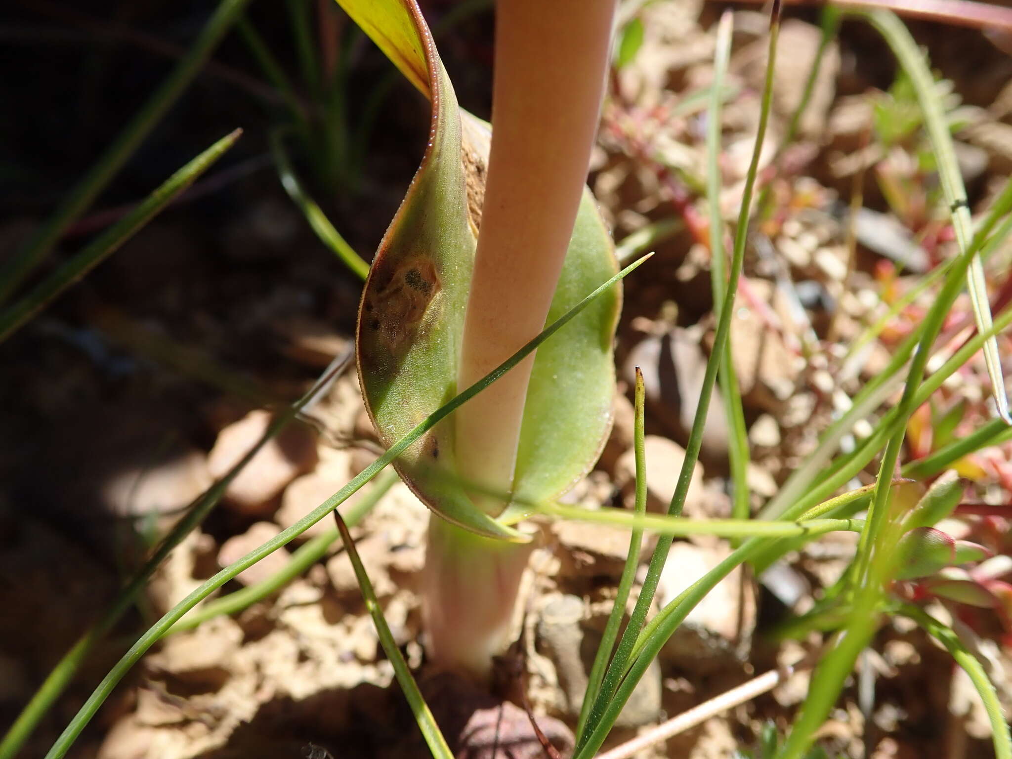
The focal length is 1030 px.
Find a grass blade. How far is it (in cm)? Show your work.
Pixel: (719, 274)
Endpoints: (723, 15), (739, 517)
Size in the image = sqrt((739 - 723)^2 + (517 - 15)^2) = 502 px
Real size: about 4.8 cm
Distance = focal length * real size / size in the image = 1030 * 4.8 / 502 = 9.8 cm
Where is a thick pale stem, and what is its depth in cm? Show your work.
Pixel: (470, 594)
Endpoints: (468, 671), (470, 533)
Size in the image = sqrt((470 - 468)^2 + (671 - 533)^2) = 138 px
Real size: about 1.2 cm
Distance = focal length * real size / size in the image = 1030 * 1.2 / 138 = 9.0 cm
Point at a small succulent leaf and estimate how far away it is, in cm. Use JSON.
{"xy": [960, 591], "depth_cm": 8.9}
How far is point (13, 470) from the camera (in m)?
0.12
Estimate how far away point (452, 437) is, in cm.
8.2
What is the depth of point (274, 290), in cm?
13.8
